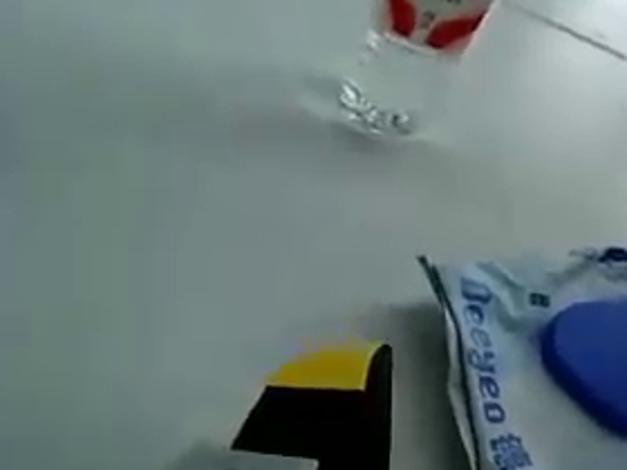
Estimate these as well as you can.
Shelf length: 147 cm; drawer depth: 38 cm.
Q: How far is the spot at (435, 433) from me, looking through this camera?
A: roughly 6.3 inches
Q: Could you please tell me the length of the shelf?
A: The shelf is 147 cm long.
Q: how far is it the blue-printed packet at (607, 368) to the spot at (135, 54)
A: roughly 10.9 inches
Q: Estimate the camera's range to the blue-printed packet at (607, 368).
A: roughly 6.4 inches
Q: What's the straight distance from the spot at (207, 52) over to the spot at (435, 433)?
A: roughly 8.8 inches
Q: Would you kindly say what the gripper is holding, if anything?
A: Nothing that can be seen.
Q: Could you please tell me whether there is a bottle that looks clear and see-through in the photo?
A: Yes, there is.
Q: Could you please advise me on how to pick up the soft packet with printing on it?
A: Grip it gently around its sides, without squeezing hard or pulling on the lid.
